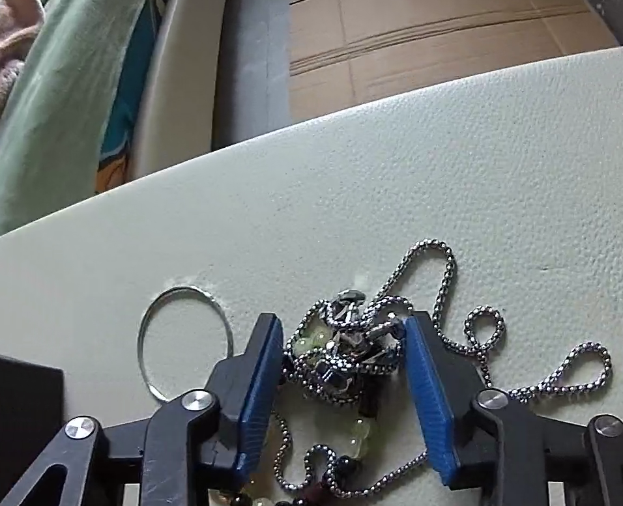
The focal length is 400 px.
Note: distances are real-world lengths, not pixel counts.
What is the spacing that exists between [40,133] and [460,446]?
416mm

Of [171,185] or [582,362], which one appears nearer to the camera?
[582,362]

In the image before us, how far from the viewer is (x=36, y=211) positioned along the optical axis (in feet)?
0.999

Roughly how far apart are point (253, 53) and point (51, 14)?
1.791 feet

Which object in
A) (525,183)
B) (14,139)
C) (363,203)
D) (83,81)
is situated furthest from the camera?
(83,81)

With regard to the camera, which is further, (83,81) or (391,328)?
(83,81)

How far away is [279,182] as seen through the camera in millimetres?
164

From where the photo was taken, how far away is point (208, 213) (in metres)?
0.174

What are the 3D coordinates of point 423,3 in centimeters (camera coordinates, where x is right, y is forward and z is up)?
(24.2, 73.7, 54.8)

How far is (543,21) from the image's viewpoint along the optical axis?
2.016ft

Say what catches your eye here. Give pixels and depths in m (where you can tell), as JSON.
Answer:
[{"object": "bead bracelet", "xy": [308, 485]}, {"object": "white textured table", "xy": [562, 198], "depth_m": 0.118}, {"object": "thin silver bangle", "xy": [184, 335]}]

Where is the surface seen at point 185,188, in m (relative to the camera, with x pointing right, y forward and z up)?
(-0.061, 0.184, 0.030)

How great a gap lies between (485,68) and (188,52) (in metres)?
0.544

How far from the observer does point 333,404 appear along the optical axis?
0.130 metres

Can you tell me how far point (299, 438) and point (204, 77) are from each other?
693 mm

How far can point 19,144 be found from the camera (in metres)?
0.302

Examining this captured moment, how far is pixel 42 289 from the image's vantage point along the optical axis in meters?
0.207

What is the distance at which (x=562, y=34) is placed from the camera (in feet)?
1.939
